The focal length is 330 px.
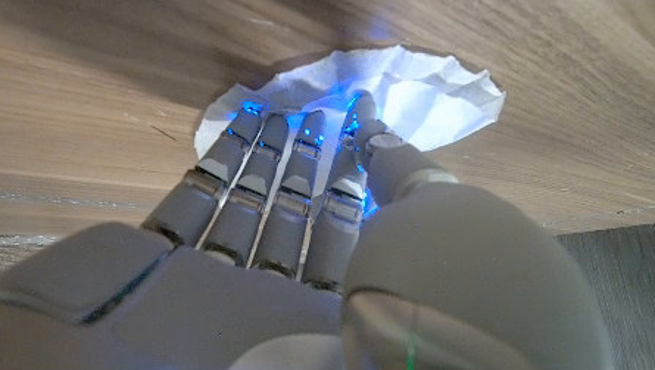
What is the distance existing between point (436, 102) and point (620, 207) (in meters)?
0.401

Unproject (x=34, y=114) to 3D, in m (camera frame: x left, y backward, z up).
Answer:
(0.157, -0.163, 0.035)

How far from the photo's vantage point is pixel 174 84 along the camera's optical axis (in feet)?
0.490

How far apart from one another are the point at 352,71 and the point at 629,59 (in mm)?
122

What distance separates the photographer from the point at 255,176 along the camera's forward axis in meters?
0.123

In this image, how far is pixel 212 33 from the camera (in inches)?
4.85

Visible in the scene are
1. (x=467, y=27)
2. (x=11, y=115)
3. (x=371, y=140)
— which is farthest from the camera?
(x=11, y=115)

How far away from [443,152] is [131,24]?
20.1 cm

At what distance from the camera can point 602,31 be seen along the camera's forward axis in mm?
140

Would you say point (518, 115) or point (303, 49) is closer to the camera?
point (303, 49)

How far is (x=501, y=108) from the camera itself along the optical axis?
0.618 ft

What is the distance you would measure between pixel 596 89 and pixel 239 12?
0.177 m

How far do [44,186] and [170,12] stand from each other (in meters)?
0.242

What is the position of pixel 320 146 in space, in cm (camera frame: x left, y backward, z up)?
(0.4, -14.5, 1.5)

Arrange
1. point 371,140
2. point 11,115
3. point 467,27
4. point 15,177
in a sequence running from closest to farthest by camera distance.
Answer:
point 371,140, point 467,27, point 11,115, point 15,177

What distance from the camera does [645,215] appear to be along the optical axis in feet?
1.612

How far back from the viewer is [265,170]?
0.418 feet

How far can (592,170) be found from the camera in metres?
0.295

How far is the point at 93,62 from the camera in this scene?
0.132m

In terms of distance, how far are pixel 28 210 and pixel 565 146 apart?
48.9cm

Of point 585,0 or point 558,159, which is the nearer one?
point 585,0

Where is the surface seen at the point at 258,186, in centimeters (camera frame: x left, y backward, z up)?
(2.6, -12.0, -0.1)

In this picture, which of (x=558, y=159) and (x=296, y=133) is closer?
(x=296, y=133)
